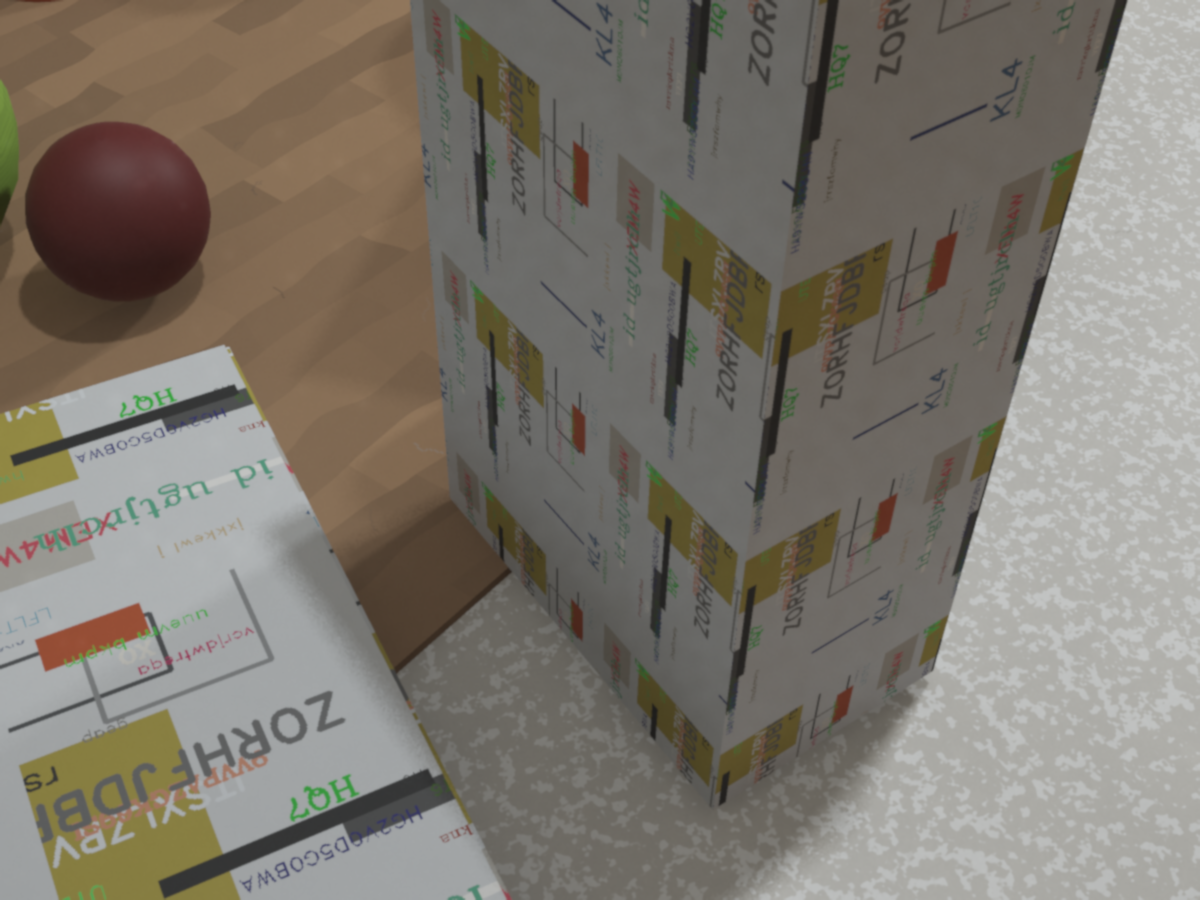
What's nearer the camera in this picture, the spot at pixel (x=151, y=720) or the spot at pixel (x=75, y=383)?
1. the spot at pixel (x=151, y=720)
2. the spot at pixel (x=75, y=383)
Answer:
1
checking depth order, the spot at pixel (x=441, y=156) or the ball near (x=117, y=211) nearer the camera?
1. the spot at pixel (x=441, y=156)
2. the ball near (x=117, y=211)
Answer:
1
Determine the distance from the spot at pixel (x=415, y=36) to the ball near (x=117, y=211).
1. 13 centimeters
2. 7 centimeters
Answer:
1
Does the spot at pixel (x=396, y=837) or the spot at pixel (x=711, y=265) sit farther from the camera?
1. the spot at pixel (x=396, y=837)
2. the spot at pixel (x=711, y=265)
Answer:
1
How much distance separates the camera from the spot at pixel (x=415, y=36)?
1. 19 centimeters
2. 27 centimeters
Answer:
2
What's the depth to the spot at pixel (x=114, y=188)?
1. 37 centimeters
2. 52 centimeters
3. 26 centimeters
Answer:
1
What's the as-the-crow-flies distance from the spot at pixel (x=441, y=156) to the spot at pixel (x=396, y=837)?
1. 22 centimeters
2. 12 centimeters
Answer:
2
